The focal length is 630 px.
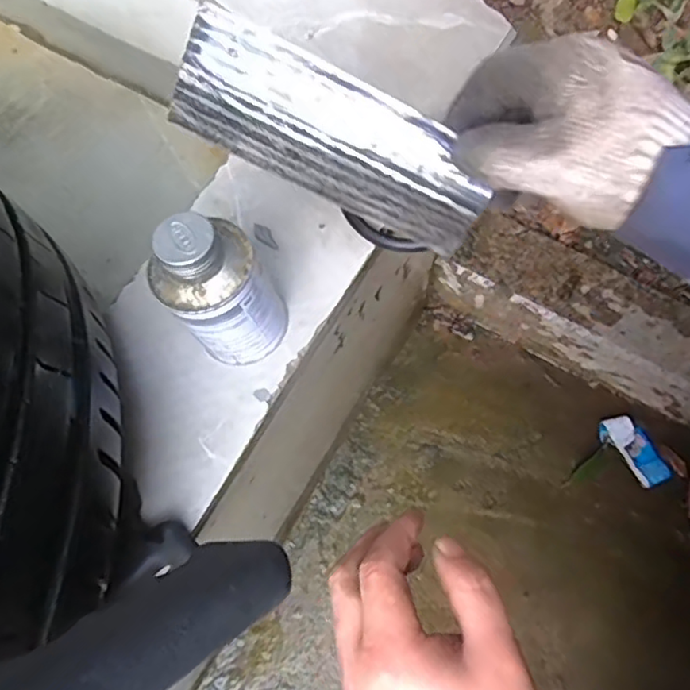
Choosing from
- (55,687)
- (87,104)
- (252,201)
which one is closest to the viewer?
(55,687)

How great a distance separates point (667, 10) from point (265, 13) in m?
0.57

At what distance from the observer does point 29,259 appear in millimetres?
359

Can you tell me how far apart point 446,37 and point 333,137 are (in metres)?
0.24

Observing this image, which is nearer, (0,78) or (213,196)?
(213,196)

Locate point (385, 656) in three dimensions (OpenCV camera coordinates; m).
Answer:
(0.019, 0.140, 0.292)

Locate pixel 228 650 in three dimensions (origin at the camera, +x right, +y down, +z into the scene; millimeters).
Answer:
(-128, 338, 723)

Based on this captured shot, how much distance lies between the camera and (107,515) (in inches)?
13.15

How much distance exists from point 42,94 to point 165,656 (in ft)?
2.15

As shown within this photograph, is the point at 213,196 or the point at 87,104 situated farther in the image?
the point at 87,104

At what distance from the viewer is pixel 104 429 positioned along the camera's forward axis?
0.35 meters

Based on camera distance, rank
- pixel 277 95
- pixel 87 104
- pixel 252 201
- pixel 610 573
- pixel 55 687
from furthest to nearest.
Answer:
1. pixel 610 573
2. pixel 87 104
3. pixel 252 201
4. pixel 277 95
5. pixel 55 687

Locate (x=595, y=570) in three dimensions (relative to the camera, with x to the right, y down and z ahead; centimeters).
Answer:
(28.8, 25.8, 72.5)

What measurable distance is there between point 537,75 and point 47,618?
1.085ft

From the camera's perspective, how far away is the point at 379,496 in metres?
0.76

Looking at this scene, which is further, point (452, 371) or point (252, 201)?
point (452, 371)

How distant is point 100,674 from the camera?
0.500 ft

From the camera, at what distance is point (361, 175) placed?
0.35 meters

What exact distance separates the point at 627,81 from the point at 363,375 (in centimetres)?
54.4

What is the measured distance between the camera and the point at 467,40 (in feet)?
1.69

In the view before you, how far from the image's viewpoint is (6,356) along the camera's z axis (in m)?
0.29

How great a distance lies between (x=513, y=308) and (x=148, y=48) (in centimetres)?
47.7

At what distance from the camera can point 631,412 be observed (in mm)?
781
